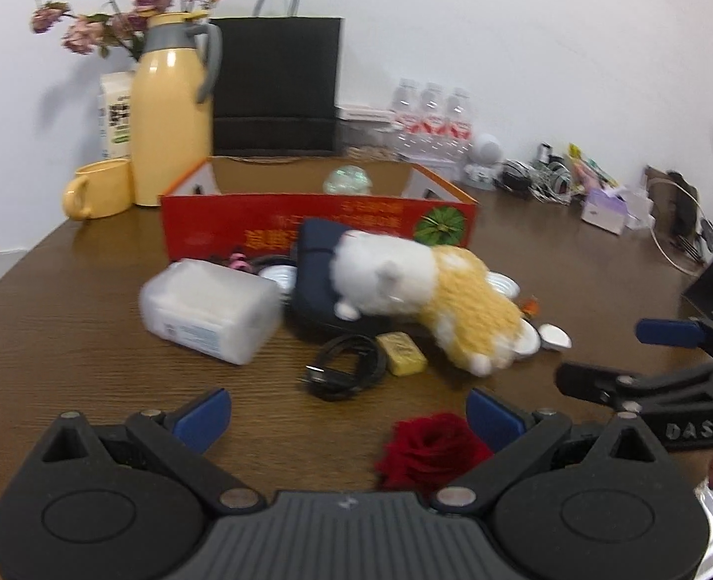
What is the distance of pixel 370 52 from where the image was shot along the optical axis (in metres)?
0.682

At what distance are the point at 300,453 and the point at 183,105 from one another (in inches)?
19.81

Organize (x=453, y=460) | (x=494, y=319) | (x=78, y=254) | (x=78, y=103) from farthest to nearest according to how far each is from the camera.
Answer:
1. (x=78, y=103)
2. (x=78, y=254)
3. (x=494, y=319)
4. (x=453, y=460)

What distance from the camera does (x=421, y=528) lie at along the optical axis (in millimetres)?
51

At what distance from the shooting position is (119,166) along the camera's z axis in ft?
1.510

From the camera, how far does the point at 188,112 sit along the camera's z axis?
0.465 meters

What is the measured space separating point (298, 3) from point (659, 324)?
812 millimetres

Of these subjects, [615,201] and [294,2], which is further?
[615,201]

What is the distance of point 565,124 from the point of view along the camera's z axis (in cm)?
82.8

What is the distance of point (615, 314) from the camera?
34.2 cm

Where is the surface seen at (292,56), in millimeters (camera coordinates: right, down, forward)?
(-113, -423, 570)

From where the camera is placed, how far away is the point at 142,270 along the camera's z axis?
1.090 ft

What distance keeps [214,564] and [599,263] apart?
58.6 cm

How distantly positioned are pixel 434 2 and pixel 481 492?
0.907 metres

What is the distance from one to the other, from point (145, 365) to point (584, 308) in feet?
1.351

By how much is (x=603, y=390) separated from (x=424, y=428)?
0.294 ft

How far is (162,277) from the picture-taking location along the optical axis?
0.784 ft

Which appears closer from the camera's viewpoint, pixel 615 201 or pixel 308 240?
pixel 308 240

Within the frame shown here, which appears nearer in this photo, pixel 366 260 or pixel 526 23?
pixel 366 260

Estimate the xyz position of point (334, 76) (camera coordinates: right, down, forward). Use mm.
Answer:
(-38, -388, 594)

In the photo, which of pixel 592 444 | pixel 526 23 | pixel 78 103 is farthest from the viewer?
pixel 526 23

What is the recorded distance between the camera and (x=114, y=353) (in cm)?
22.5

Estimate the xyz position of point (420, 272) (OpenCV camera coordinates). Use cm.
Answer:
(4.1, -1.1, 23.3)
